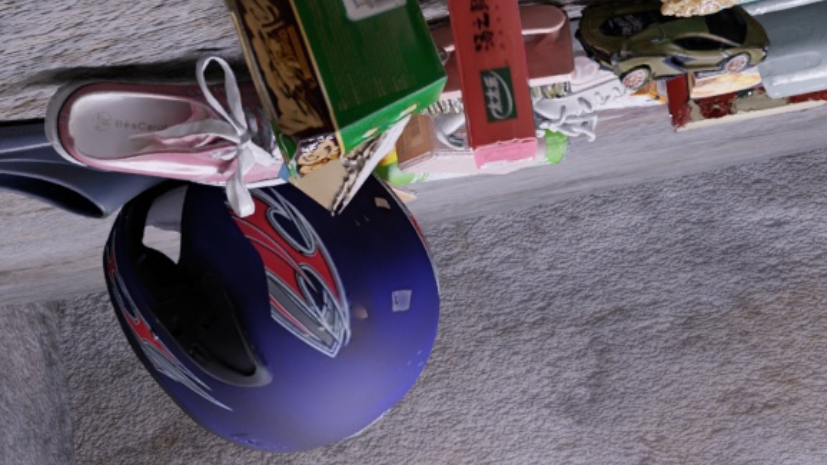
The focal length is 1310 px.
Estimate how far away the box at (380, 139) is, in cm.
91.6
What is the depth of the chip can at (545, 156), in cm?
138.8
